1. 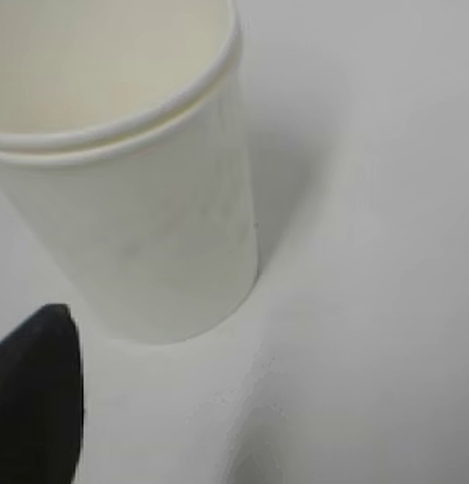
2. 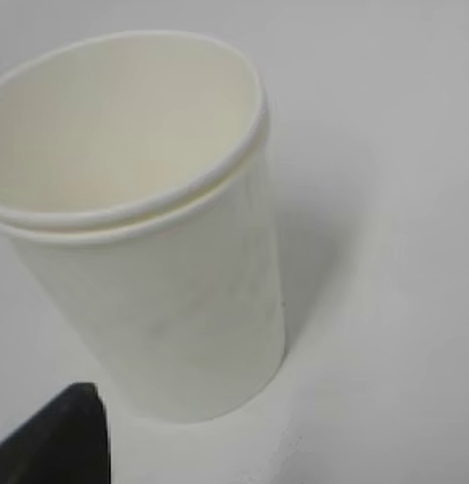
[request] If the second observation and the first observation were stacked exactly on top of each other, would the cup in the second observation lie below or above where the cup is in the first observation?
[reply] below
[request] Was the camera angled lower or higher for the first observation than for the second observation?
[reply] lower
